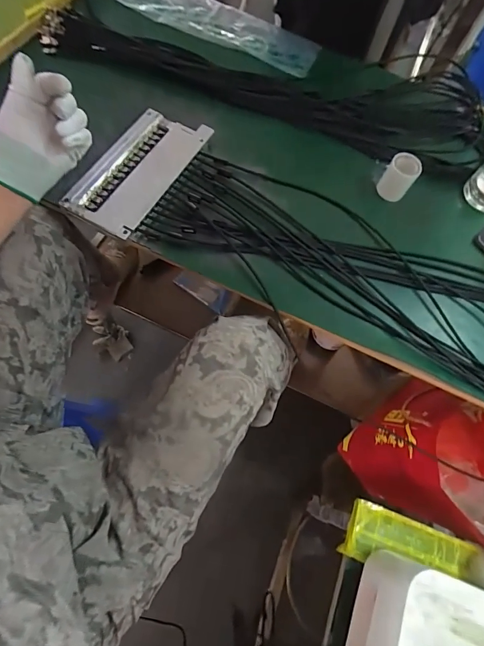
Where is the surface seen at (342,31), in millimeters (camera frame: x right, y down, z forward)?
(256, -737, 940)

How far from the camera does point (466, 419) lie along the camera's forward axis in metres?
0.694

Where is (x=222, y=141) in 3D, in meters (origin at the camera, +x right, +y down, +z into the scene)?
(-0.030, -0.272, 0.556)

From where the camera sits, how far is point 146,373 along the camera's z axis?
1.202 metres

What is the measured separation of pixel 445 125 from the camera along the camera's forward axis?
59.4 centimetres

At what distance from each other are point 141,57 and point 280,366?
20.88 inches

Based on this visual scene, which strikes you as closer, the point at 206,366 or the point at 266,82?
the point at 206,366

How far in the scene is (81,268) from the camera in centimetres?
54.5

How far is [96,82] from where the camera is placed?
0.593 m

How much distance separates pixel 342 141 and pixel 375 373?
53.1 cm

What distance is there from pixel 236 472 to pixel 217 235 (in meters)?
0.735

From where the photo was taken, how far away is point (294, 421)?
1009mm

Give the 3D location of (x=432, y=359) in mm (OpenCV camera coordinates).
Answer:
(232, 44, 452)

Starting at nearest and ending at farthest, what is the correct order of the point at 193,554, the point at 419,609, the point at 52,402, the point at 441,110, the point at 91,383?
the point at 419,609, the point at 52,402, the point at 441,110, the point at 193,554, the point at 91,383

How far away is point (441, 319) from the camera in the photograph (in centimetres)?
48.6

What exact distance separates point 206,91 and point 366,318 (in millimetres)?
448

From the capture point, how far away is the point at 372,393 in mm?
903

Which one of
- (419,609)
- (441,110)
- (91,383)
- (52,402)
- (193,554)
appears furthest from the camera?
(91,383)

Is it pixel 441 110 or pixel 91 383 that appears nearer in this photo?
pixel 441 110

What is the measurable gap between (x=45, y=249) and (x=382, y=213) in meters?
0.472

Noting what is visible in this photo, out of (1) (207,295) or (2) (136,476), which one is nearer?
(2) (136,476)

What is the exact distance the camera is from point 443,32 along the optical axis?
997mm

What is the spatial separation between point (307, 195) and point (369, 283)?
0.525 feet
